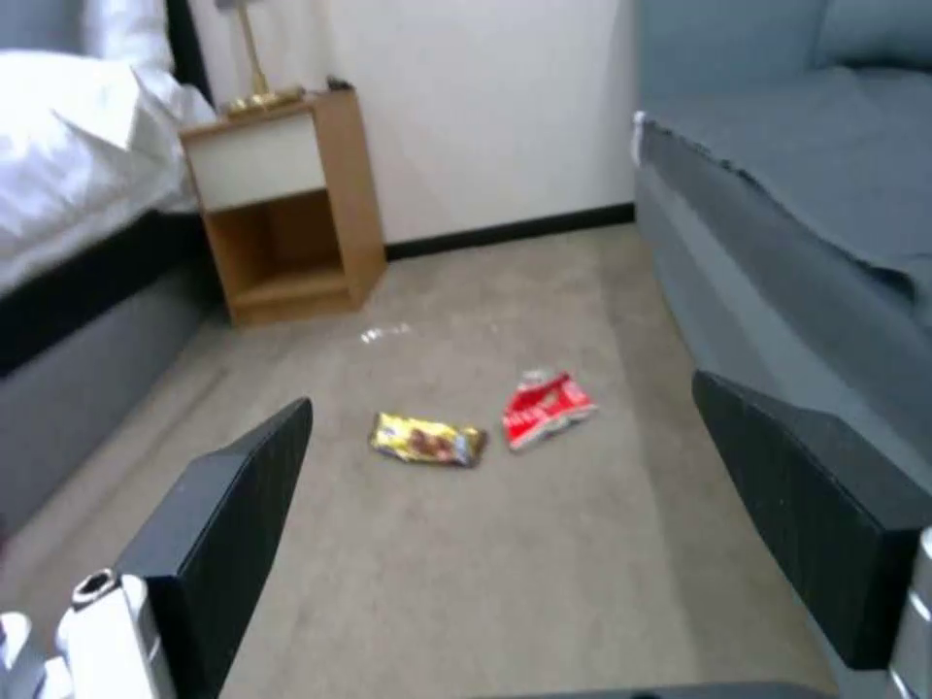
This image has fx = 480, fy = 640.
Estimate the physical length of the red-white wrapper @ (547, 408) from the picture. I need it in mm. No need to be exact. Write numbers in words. one hundred fifty-one millimetres
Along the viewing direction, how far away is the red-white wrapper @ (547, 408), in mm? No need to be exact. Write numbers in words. eight hundred seven millimetres
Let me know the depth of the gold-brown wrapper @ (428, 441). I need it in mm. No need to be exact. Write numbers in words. eight hundred sixteen millimetres
